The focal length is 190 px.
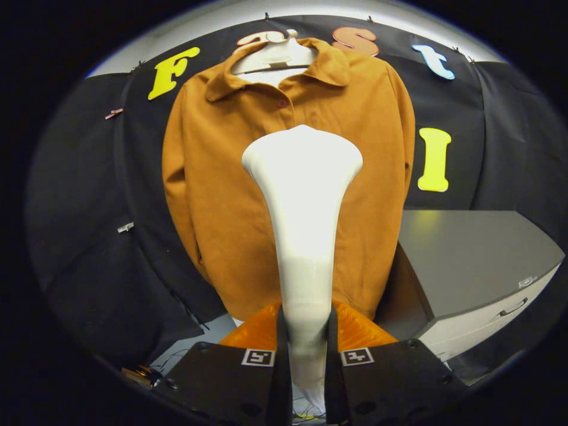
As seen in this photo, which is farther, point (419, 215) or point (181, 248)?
point (181, 248)

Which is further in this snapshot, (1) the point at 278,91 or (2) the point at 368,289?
(2) the point at 368,289

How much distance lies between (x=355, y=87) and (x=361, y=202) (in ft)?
0.666

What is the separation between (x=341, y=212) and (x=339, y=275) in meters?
0.129

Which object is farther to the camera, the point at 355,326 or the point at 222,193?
the point at 222,193

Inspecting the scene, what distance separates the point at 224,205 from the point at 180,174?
10.6 centimetres

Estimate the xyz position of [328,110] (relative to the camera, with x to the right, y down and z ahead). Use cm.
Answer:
(5.7, -16.8, 23.4)

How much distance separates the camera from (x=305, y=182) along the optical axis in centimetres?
11.8

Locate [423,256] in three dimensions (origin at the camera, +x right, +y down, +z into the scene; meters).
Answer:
(0.202, 0.072, 0.224)

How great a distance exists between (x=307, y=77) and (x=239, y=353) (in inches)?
13.08

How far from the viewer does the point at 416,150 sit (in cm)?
58.2

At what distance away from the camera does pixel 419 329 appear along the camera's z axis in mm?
144

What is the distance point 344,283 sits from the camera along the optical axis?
1.025 ft

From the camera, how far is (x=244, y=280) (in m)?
0.338

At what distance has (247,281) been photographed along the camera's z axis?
13.35 inches

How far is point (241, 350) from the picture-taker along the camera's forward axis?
6.5 cm

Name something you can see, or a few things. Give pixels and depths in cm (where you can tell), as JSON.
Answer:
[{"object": "white plastic garment steamer", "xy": [303, 202], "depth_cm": 11.6}, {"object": "white hanger", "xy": [275, 55]}, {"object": "mustard-brown collared button-front jacket", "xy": [221, 195], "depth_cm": 29.6}]

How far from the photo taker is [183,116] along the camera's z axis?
261 millimetres
